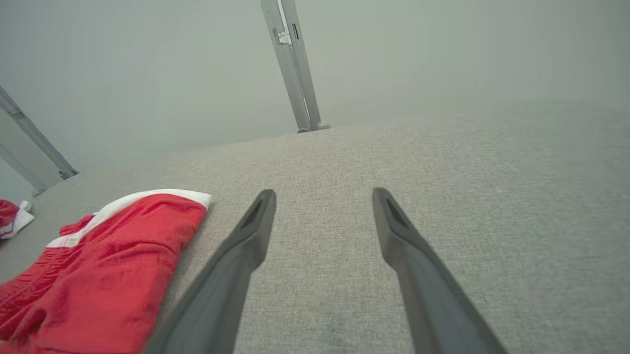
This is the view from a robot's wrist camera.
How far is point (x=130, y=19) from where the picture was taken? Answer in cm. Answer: Estimated at 59.2 cm.
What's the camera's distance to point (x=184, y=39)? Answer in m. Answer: The camera is 0.607 m from point (x=184, y=39).
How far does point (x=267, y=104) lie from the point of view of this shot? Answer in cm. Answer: Estimated at 69.0 cm.
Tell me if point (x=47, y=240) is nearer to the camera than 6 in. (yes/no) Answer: No.
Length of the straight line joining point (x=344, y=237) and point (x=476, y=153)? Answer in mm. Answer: 175 mm or so.
